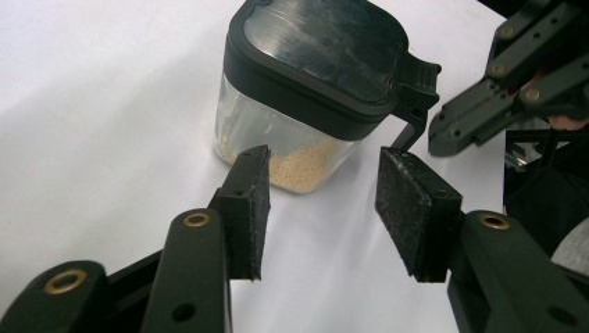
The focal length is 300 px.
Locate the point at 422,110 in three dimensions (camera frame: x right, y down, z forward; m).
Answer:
(0.062, -0.027, 0.146)

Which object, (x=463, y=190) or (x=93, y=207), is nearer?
(x=93, y=207)

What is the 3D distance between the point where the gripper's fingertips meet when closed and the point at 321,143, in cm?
3.1

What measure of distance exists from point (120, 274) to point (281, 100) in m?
0.084

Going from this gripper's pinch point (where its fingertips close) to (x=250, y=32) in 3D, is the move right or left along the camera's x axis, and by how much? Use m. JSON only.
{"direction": "left", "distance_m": 0.027}

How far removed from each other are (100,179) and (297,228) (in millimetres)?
110

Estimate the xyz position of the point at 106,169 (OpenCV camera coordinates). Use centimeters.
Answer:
(-10.1, 0.2, 16.0)

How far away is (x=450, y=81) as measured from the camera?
0.292 metres

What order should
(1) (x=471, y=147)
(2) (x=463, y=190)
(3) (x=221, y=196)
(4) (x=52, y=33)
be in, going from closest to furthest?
(3) (x=221, y=196), (4) (x=52, y=33), (2) (x=463, y=190), (1) (x=471, y=147)

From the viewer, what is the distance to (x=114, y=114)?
0.579ft

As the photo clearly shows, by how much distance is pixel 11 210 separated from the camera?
0.458 ft

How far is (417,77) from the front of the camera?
0.138 meters

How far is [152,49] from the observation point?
20.6cm

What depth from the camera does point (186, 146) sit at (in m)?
0.181

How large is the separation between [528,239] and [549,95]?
10.9 cm

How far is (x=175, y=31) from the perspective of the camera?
22.0 cm

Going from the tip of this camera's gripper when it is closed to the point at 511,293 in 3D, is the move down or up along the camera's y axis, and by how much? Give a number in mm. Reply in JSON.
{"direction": "down", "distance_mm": 20}

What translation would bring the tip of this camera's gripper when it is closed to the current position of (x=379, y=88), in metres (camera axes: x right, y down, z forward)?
(0.025, -0.034, 0.012)

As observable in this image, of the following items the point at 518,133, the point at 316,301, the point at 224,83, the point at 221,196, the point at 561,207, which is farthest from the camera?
the point at 518,133

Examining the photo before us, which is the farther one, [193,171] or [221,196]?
[193,171]

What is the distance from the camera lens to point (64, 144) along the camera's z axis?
0.525 feet

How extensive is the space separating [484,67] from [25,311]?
0.390 metres

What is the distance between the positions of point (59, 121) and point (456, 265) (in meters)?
0.199

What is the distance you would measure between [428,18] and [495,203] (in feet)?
0.717

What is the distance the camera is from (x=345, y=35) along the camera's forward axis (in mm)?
133

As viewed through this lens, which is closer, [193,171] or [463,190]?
[193,171]

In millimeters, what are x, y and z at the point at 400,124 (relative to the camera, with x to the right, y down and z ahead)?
(86, -34, 244)
